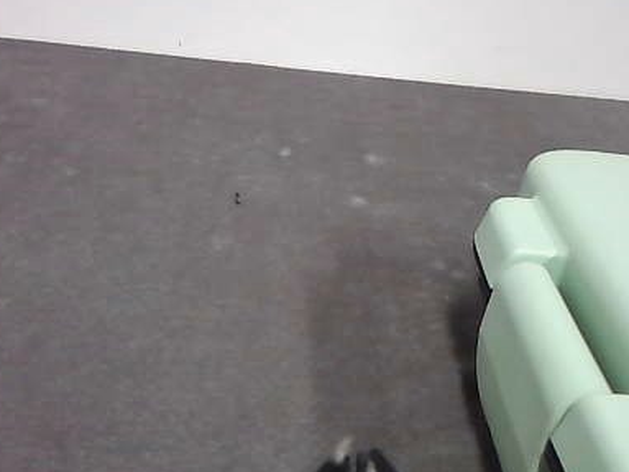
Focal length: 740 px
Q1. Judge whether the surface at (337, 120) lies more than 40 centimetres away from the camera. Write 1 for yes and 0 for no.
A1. 1

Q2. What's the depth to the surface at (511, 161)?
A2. Approx. 56 centimetres.

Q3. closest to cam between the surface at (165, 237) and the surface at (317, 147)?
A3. The surface at (165, 237).

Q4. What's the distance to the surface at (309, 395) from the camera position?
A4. Approx. 31 centimetres.

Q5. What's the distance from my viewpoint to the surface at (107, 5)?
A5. Approx. 67 centimetres.

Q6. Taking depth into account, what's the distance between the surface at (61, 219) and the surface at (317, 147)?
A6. Approx. 20 centimetres.

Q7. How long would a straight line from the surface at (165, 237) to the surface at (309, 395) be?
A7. Approx. 15 centimetres.

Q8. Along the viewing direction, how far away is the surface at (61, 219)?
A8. Approx. 42 centimetres.

